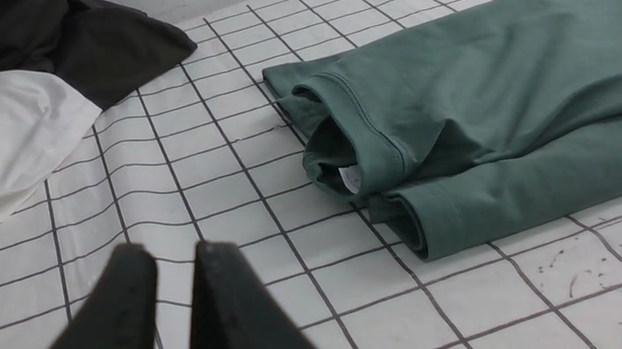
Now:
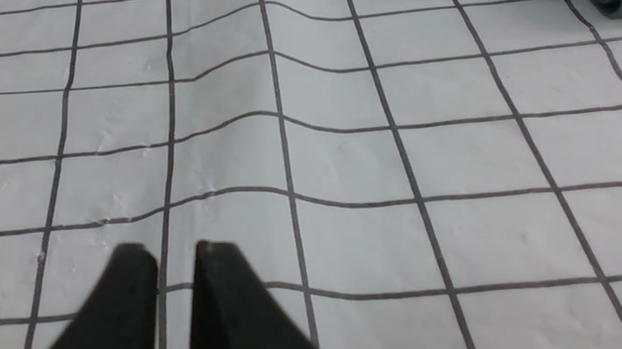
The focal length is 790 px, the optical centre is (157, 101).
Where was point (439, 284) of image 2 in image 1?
out of view
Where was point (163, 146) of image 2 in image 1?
out of view
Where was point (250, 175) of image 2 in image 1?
out of view
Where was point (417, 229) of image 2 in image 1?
out of view
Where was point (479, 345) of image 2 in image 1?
out of view
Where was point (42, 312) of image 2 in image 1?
out of view
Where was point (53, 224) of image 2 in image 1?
out of view
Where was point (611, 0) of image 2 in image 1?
[421, 248]
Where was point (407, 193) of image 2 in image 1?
out of view
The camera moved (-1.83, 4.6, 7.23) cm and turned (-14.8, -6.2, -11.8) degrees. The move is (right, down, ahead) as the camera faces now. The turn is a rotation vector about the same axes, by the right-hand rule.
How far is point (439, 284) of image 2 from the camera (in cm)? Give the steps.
Match in image 1: out of view, so can't triangulate
Depth ~ 25.9 cm
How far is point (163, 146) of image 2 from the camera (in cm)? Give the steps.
Match in image 1: out of view, so can't triangulate
Depth ~ 32.4 cm
